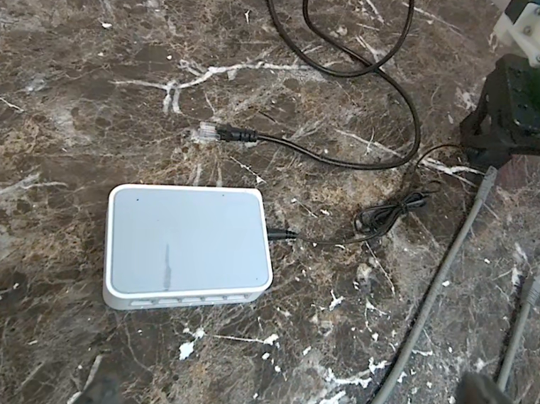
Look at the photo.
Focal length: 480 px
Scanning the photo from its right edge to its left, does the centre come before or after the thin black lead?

After.

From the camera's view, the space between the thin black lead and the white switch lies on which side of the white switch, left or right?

Right.

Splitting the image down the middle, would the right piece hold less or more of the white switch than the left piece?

Less.

